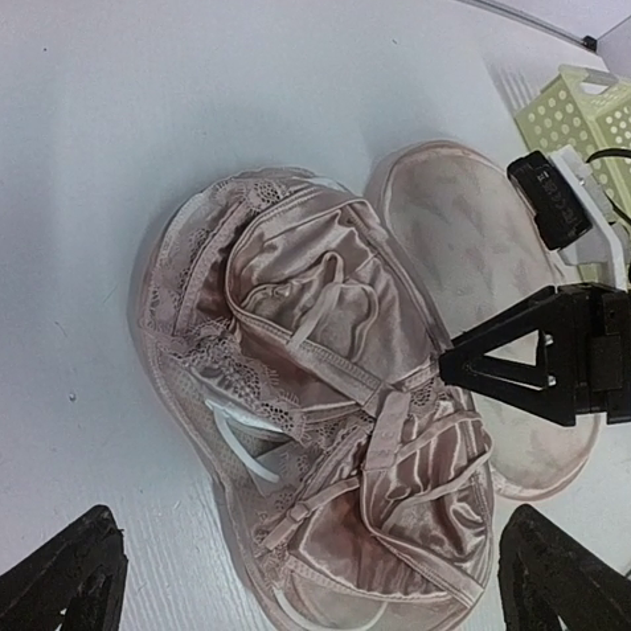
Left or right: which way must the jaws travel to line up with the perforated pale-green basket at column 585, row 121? It's right for the perforated pale-green basket.
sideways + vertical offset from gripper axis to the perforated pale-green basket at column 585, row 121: Move 25.1 cm right and 9.5 cm up.
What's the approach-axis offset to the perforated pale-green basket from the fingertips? That'd be 32.4 cm.
